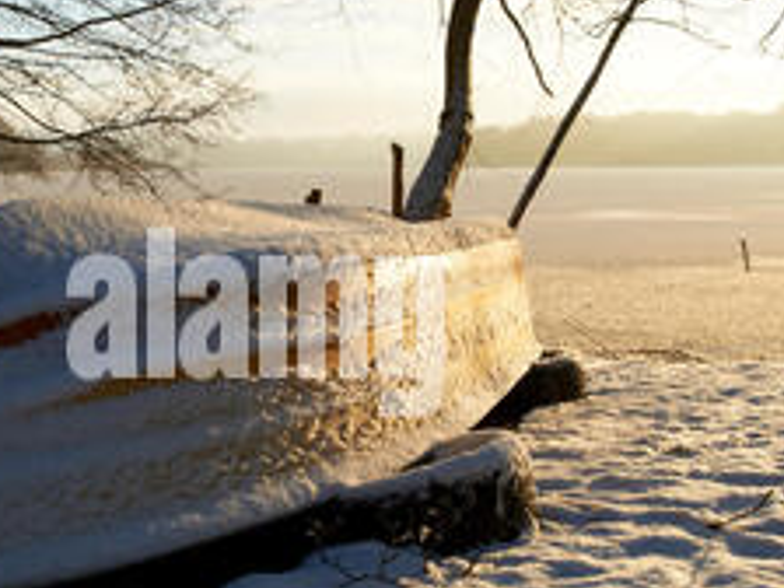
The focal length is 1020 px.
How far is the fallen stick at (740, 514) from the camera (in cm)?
448.4
